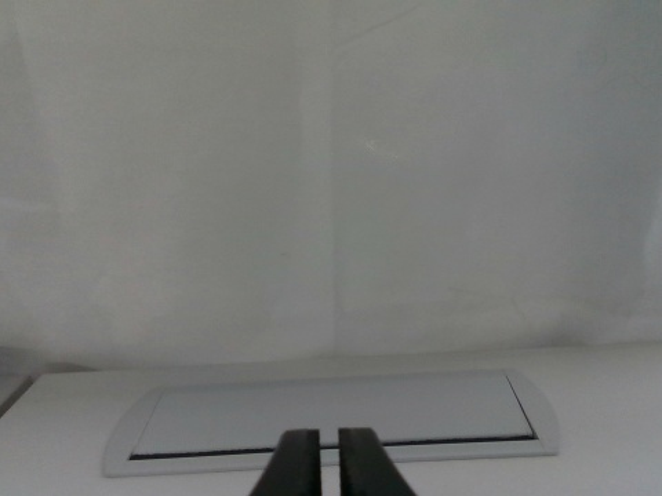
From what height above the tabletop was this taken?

28.4 centimetres.

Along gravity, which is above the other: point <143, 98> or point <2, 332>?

Point <143, 98>.

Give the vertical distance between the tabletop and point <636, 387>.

0.0 centimetres.

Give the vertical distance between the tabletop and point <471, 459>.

0.0 centimetres.

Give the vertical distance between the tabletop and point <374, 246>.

11.1 centimetres.

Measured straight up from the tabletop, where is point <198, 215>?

15.1 centimetres.

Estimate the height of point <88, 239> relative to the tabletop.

13.4 centimetres.

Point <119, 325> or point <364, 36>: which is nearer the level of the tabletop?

Point <119, 325>.

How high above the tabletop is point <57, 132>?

23.0 centimetres.

